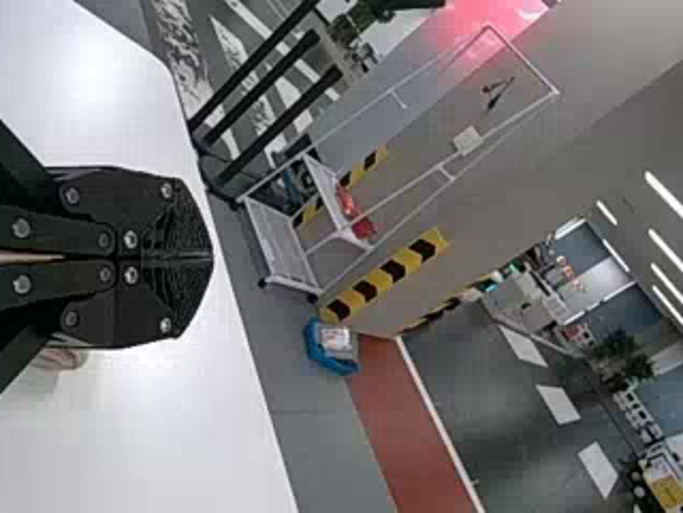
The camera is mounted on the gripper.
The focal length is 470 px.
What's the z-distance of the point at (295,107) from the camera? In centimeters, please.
239.0cm or so.

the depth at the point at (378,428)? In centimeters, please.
It's about 236.5cm away.

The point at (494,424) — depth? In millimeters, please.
Around 3806mm.

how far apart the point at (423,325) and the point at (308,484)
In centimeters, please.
They're about 232.2cm apart.

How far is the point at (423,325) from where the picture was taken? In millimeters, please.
Close to 3894mm.

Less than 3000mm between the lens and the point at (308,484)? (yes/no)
Yes.

